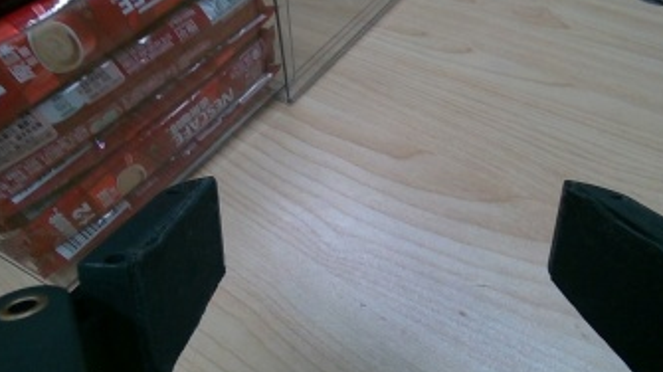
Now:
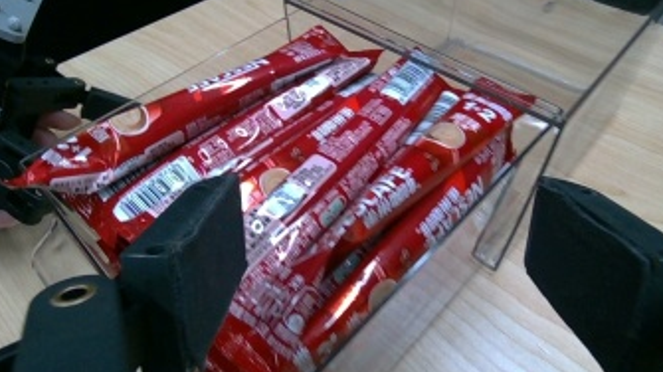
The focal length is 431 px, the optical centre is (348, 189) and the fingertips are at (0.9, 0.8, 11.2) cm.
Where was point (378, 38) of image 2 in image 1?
out of view
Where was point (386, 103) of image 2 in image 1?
out of view
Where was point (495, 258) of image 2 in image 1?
[289, 91]
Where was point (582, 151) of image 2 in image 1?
[388, 4]
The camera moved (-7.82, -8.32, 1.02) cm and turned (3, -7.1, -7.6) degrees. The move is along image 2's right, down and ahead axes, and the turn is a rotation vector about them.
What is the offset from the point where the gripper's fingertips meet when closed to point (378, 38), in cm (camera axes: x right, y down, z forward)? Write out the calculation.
Match in image 1: out of view, so can't triangulate
Estimated depth ≈ 20.4 cm
Right of the camera = (x - centre x) * depth / focal length = (378 - 348) * 20.4 / 431 = 1.4 cm
Down from the camera = (y - centre y) * depth / focal length = (38 - 189) * 20.4 / 431 = -7.1 cm
Offset = (right, down, depth) - fingertips = (1.4, -7.1, 20.4) - (0.9, 0.8, 11.2) = (0.5, -7.9, 9.2) cm
Between the fingers? no
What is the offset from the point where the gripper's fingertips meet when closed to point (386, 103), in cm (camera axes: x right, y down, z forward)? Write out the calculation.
Match in image 1: out of view, so can't triangulate
Estimated depth ≈ 17.6 cm
Right of the camera = (x - centre x) * depth / focal length = (386 - 348) * 17.6 / 431 = 1.6 cm
Down from the camera = (y - centre y) * depth / focal length = (103 - 189) * 17.6 / 431 = -3.5 cm
Offset = (right, down, depth) - fingertips = (1.6, -3.5, 17.6) - (0.9, 0.8, 11.2) = (0.7, -4.3, 6.4) cm
Between the fingers? no
